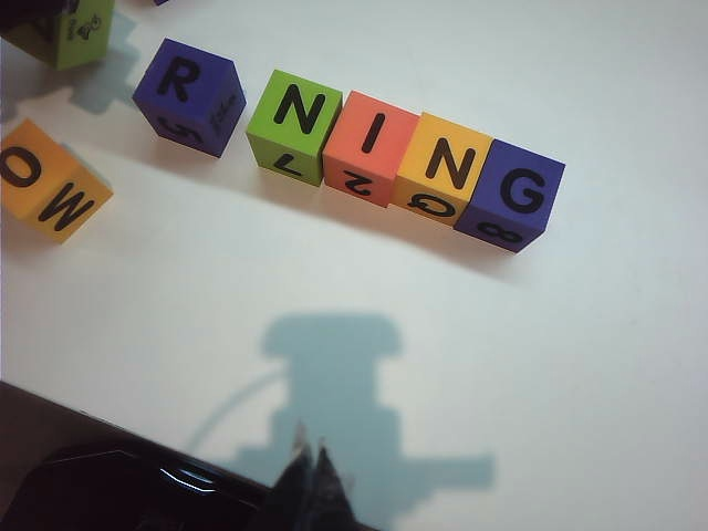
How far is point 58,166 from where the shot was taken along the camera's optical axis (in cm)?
32.1

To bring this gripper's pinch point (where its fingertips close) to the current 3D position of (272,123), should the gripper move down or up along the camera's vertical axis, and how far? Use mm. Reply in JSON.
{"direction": "up", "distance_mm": 130}

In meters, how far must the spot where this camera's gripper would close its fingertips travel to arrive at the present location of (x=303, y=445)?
0.253

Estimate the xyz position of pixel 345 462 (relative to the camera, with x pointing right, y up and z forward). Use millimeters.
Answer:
(-10, -131, 332)

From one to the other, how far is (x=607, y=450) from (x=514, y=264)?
14.0cm

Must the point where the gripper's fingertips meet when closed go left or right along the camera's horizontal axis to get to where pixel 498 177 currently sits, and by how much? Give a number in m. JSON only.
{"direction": "right", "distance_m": 0.100}

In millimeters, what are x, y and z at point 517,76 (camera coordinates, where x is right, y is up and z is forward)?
(127, 152, 410)

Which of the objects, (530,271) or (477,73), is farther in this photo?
(477,73)

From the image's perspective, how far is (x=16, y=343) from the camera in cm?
34.1

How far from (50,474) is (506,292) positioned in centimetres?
94.9

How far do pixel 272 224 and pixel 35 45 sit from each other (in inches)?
8.01

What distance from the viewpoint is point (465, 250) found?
1.221 feet

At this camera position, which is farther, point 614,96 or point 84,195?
point 614,96

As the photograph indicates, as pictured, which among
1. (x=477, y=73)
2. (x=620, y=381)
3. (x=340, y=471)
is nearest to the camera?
(x=340, y=471)

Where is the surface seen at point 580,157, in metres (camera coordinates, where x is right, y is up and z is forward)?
(0.172, 0.083, 0.395)

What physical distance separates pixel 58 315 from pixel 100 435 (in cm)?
85.4

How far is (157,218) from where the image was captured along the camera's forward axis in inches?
14.45

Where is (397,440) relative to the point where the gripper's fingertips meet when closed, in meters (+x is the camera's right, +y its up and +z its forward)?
(0.034, -0.081, 0.241)

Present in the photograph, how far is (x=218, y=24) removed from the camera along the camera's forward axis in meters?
0.409

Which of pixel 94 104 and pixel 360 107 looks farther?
pixel 94 104

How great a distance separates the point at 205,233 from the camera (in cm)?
36.6

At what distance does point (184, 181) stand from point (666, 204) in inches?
14.45

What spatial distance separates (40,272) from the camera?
354 millimetres

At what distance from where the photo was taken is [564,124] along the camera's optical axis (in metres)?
0.402

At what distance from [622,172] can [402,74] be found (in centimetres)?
18.9

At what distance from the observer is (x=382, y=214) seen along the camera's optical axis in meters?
0.376

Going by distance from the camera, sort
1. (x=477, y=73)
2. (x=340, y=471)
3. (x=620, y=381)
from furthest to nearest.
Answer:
(x=477, y=73) > (x=620, y=381) > (x=340, y=471)
